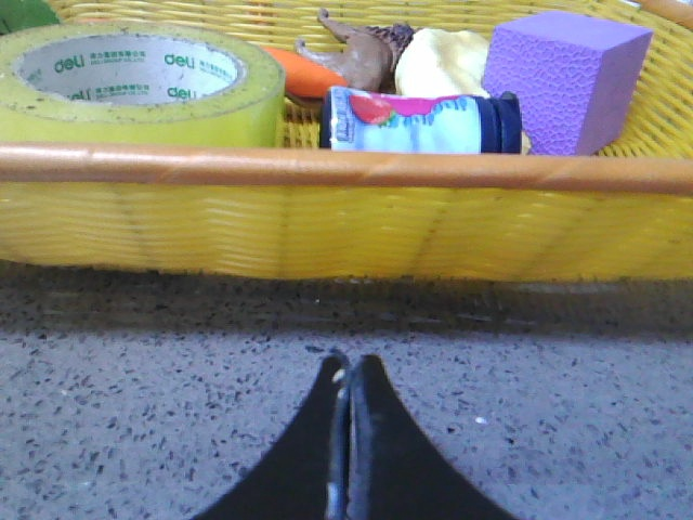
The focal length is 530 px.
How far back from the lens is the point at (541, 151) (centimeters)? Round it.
About 28 centimeters

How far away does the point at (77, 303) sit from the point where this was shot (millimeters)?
About 189 millimeters

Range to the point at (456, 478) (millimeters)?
About 71 millimeters

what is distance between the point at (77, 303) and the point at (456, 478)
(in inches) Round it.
About 6 inches

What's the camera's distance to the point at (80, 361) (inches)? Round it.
About 7 inches

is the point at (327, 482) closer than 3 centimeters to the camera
No

